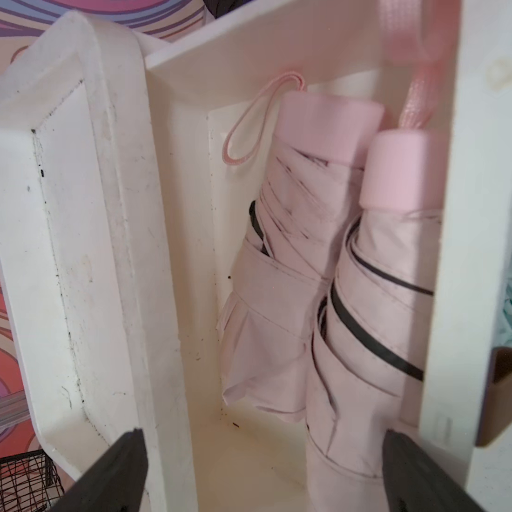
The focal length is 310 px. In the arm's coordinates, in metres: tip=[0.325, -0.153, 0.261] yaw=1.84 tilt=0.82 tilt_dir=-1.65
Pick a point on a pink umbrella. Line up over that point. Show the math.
Pink umbrella: pixel (364, 348)
Going straight down, the gripper lands at: (332, 395)
Error right in the image ≈ 0.010 m
Error up in the image ≈ 0.022 m
Image right, in the arm's axes = (cos(yaw), sin(yaw)) = (cos(1.84), sin(1.84)) = (-0.266, 0.964)
Image up, in the arm's axes = (-sin(yaw), cos(yaw)) = (-0.964, -0.266)
Move = error right × image right + error up × image up = 0.010 × (-0.266, 0.964) + 0.022 × (-0.964, -0.266) = (-0.024, 0.004) m
Target = tip + move = (0.325, -0.153) + (-0.024, 0.004) = (0.301, -0.149) m
Length of the move = √((-0.024)² + 0.004²) = 0.024 m
Lined up before moving (within 0.02 m)? 0.024 ≥ 0.02, so no
